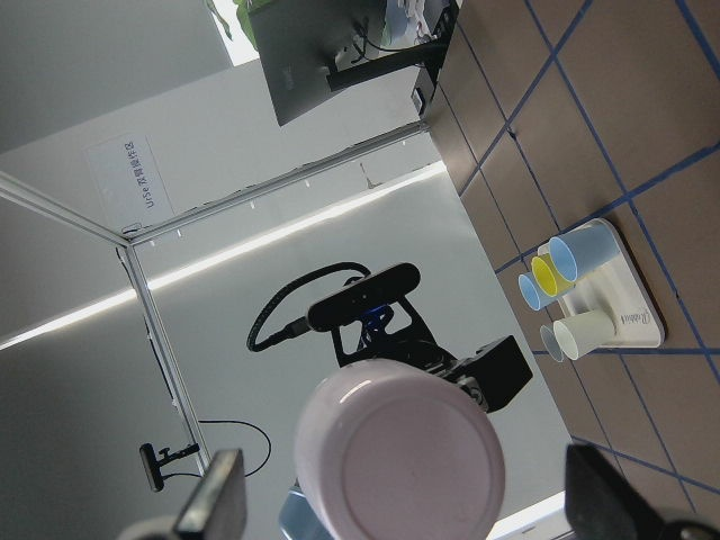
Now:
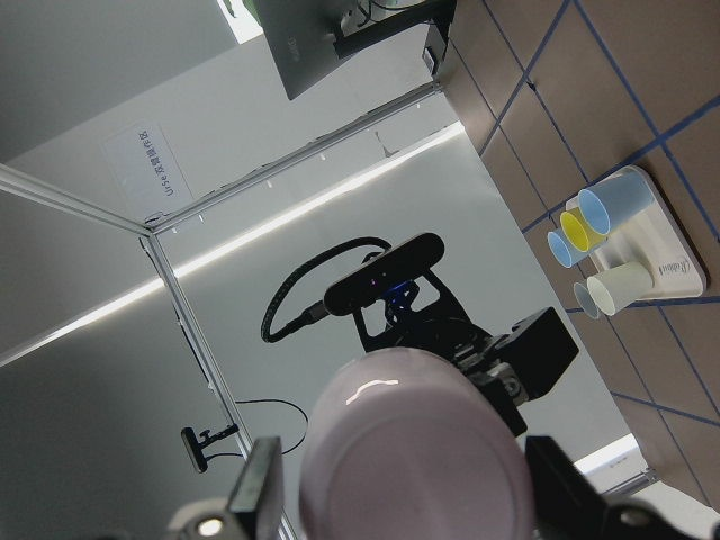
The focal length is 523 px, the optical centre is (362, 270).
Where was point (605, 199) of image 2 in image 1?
[574, 248]
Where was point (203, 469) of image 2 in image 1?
[158, 488]
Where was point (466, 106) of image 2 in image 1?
[449, 147]
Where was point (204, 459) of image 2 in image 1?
[161, 477]
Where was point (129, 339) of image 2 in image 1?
[94, 349]
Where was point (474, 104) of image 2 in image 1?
[457, 146]
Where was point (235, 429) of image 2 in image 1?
[196, 448]
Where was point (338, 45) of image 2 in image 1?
[331, 78]
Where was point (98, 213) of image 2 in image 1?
[78, 220]
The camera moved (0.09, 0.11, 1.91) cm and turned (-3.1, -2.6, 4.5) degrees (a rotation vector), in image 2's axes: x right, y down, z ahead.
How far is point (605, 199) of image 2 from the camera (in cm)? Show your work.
Match in image 1: (574, 248)
Lens distortion: small
Corrected for the turn = (574, 248) rotated by (3.1, 2.6, -4.5) degrees = (600, 201)
Disparity in x = 600 - 605 = -5 px, too small to triangulate
Depth ≈ 75.5 cm
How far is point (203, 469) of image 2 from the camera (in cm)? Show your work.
Match in image 1: (158, 488)
Lens distortion: small
Corrected for the turn = (158, 488) rotated by (3.1, 2.6, -4.5) degrees = (205, 466)
Disparity in y = 466 - 469 = -3 px, too small to triangulate
Depth ≈ 136.2 cm
